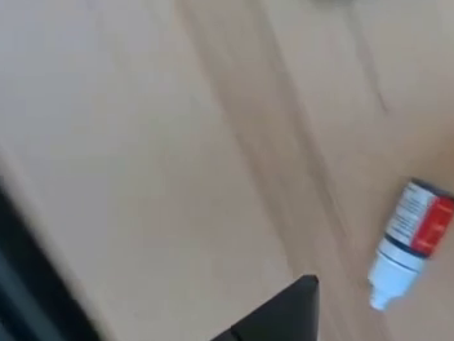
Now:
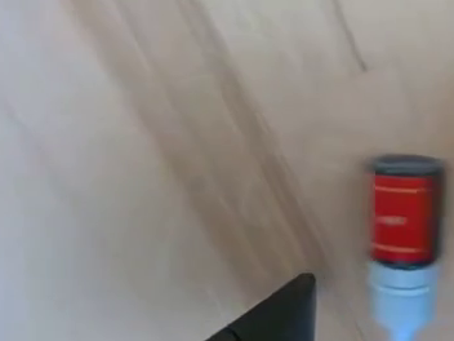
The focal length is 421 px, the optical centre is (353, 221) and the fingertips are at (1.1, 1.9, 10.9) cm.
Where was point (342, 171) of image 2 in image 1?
[370, 184]
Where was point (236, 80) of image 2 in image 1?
[301, 117]
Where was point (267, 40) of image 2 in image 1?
[326, 90]
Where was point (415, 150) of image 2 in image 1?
[420, 175]
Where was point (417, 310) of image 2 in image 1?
[409, 280]
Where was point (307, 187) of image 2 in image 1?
[342, 194]
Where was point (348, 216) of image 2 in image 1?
[368, 214]
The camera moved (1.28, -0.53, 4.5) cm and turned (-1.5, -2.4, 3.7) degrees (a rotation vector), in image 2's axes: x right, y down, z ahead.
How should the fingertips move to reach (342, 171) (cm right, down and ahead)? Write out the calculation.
Same point in image 1: (370, 184)
Lens distortion: small
Without the rotation = (370, 184) rotated by (1.5, 2.4, -3.7) degrees = (385, 171)
Disparity in x = 385 - 342 = 43 px
Pixels from centre = 385 - 353 = 32 px
Depth = (focal length * move right - pixels from centre * move ahead) / disparity = (421 * 1.28 - 32 * 4.5) / 43 = (538.88 - 144) / 43 = 394.88 / 43 = 9.2 cm
Right of the camera = (x - centre x) * depth / focal length = (342 - 353) * 9.2 / 421 = -0.2 cm
Down from the camera = (y - centre y) * depth / focal length = (171 - 221) * 9.2 / 421 = -1.1 cm
Offset = (right, down, depth) - fingertips = (-0.2, -1.1, 9.2) - (1.1, 1.9, 10.9) = (-1.3, -3.0, -1.7) cm
Between the fingers? no
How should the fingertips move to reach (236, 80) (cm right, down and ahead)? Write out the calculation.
Same point in image 1: (301, 117)
Lens distortion: small
Without the rotation = (301, 117) rotated by (1.5, 2.4, -3.7) degrees = (312, 109)
Disparity in x = 312 - 236 = 76 px
Pixels from centre = 312 - 353 = -41 px
Depth = (focal length * move right - pixels from centre * move ahead) / disparity = (421 * 1.28 - (-41) * 4.5) / 76 = (538.88 - (-184.5)) / 76 = 723.38 / 76 = 9.5 cm
Right of the camera = (x - centre x) * depth / focal length = (236 - 353) * 9.5 / 421 = -2.6 cm
Down from the camera = (y - centre y) * depth / focal length = (80 - 221) * 9.5 / 421 = -3.2 cm
Offset = (right, down, depth) - fingertips = (-2.6, -3.2, 9.5) - (1.1, 1.9, 10.9) = (-3.7, -5.1, -1.4) cm
Between the fingers? no
